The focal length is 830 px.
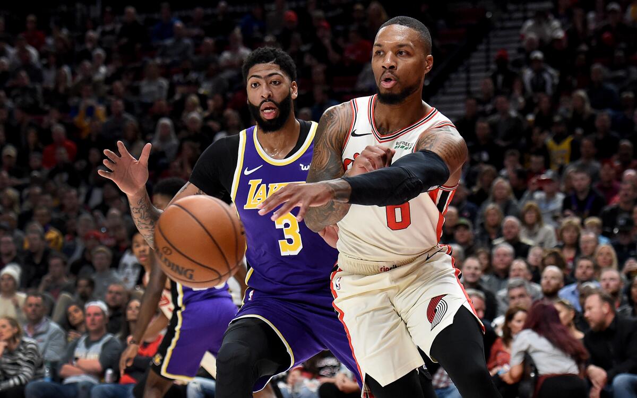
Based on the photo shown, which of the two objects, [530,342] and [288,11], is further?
[288,11]

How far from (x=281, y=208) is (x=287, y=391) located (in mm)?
5159

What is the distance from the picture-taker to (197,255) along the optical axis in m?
4.02

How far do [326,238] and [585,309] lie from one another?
12.8 ft

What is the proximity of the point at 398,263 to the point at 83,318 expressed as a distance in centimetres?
638

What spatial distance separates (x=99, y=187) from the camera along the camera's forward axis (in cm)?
1329

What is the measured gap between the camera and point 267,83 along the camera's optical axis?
4.67m

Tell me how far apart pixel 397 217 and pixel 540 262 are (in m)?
5.11

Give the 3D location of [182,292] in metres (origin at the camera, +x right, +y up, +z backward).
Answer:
(-0.96, -0.66, -5.91)

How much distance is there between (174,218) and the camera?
4.12 m

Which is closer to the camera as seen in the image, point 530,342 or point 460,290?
point 460,290

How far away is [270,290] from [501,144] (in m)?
7.32

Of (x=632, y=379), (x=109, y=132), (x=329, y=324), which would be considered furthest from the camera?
(x=109, y=132)

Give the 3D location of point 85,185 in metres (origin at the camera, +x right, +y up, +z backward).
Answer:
(-3.80, 0.21, -13.59)

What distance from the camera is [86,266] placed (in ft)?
37.0

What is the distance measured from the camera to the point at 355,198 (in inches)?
120

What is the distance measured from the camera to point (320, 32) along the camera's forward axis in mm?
14414

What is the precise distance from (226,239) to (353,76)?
392 inches

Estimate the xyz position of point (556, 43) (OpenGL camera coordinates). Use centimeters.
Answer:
(355, 232, -1245)

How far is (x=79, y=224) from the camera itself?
471 inches

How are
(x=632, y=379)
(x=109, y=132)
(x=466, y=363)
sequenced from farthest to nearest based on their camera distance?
(x=109, y=132) → (x=632, y=379) → (x=466, y=363)

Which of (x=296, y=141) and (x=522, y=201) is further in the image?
(x=522, y=201)

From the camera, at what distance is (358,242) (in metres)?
3.92
